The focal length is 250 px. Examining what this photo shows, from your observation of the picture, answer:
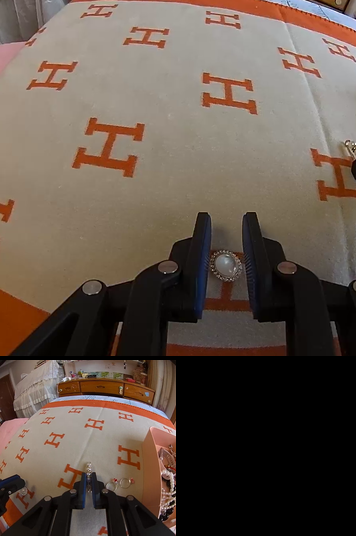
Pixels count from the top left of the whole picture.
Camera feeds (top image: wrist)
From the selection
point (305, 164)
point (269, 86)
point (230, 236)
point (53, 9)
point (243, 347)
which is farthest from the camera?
point (53, 9)

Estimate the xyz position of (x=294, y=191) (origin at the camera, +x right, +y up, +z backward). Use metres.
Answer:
(0.079, -0.010, -0.156)

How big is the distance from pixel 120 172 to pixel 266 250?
0.349 feet

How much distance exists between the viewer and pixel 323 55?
0.806ft

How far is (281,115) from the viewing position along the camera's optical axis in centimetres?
18.9

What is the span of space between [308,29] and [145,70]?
26.1 cm

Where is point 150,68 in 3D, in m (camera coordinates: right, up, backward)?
(-0.029, 0.100, -0.212)

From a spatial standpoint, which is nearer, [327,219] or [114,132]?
[327,219]

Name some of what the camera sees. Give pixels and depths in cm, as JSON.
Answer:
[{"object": "pin", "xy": [353, 147], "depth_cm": 17.3}, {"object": "oval white stone", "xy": [226, 265], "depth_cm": 13.3}]

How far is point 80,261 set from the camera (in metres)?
0.133

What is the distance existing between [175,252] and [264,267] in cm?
3.5

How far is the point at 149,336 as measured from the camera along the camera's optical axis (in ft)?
0.178

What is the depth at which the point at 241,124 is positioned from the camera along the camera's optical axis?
0.599 feet

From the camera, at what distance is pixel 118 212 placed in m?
0.148

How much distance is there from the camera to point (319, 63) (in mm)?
234

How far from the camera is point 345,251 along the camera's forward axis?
0.439 ft

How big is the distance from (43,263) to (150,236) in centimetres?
7.2

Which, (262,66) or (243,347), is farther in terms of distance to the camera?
(262,66)
